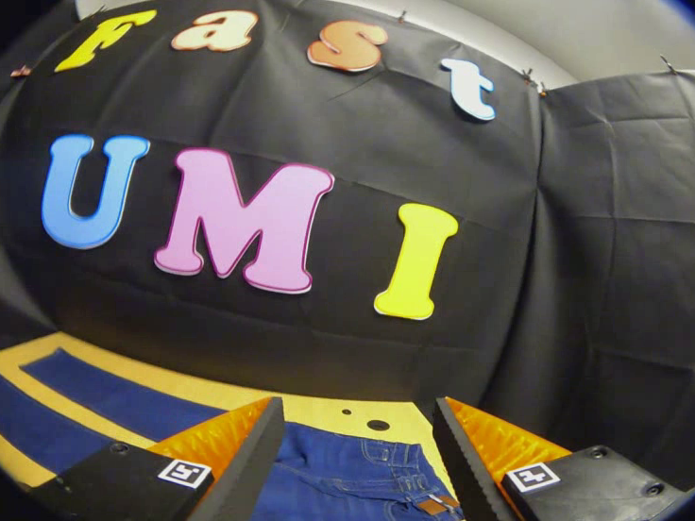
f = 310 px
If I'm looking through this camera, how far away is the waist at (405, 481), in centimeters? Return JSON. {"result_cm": 36.2}
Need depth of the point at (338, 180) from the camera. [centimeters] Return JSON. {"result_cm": 62.8}
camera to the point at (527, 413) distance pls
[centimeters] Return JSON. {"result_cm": 67.4}
